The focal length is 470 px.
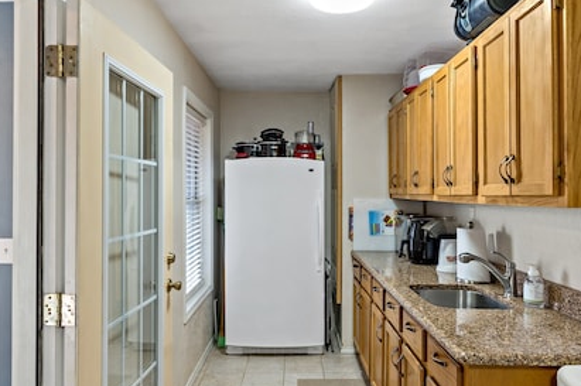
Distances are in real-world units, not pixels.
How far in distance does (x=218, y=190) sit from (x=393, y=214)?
1.73 m

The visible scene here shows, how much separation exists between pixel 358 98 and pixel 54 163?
2.96m

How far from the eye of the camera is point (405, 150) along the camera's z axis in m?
3.49

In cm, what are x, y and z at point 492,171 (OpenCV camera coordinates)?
(86, -9, 197)

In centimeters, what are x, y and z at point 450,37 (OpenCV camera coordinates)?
(103, -100, 299)

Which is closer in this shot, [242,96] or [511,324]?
[511,324]

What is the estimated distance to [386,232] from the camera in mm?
3979

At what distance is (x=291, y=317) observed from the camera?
3.97 m

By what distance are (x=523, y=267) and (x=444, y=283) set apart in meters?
0.44

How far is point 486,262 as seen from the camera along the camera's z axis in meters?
2.55

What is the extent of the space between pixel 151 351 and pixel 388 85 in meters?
2.87

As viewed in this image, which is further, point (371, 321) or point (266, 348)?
point (266, 348)

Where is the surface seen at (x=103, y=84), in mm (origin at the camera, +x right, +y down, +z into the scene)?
(-644, -376, 1624)

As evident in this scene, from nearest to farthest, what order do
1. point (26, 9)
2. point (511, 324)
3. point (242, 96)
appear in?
point (26, 9) < point (511, 324) < point (242, 96)

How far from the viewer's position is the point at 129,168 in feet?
6.44

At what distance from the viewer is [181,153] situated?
3151 mm

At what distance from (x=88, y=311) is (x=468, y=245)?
2.02 m

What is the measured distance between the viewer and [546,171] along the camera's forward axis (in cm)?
153

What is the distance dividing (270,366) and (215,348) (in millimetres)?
647

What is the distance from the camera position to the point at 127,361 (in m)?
1.94

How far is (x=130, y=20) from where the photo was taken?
214 cm

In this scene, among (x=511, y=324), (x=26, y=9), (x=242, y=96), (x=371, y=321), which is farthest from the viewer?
(x=242, y=96)

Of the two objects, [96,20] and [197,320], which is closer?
[96,20]
